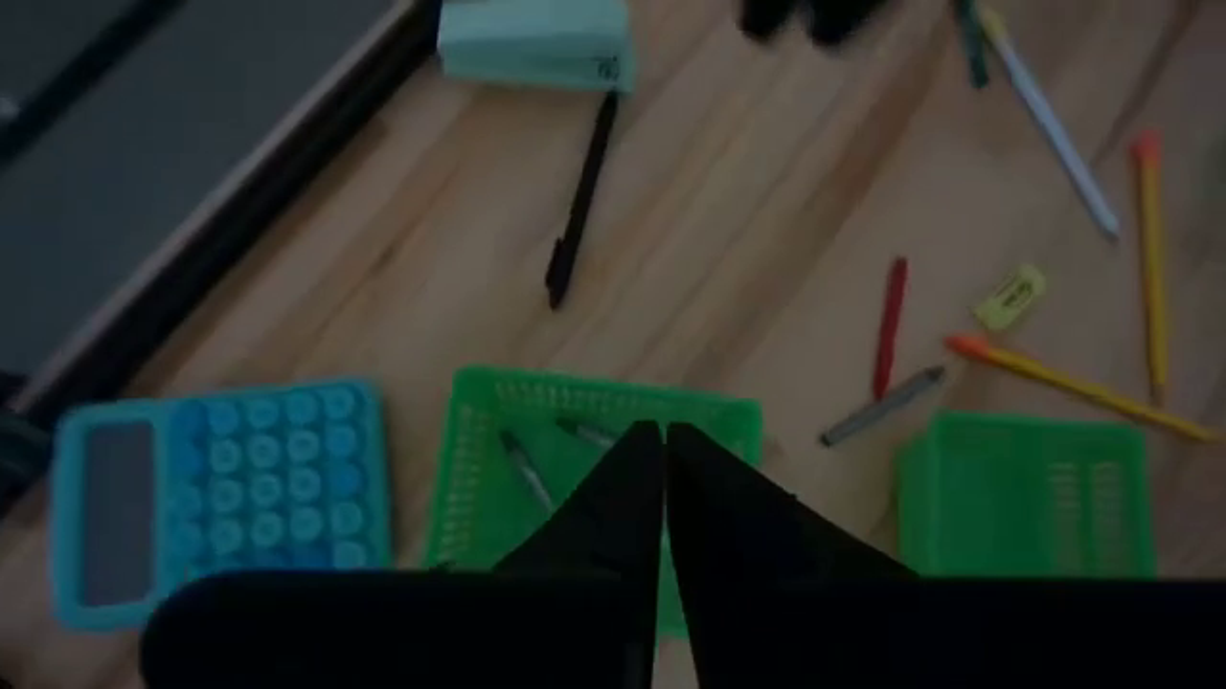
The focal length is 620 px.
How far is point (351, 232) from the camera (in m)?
0.366
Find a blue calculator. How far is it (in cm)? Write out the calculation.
Position in the image: (221, 490)
Edge pixels: (50, 523), (389, 490)
Span in the image = sqrt((389 - 50)**2 + (523 - 490)**2) = 341 px
Physical span ~ 16.1 cm
Depth = focal length * physical span / span in the image = 620 * 16.1 / 341 = 29.3 cm
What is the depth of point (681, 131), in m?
0.392
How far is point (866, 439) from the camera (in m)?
0.363
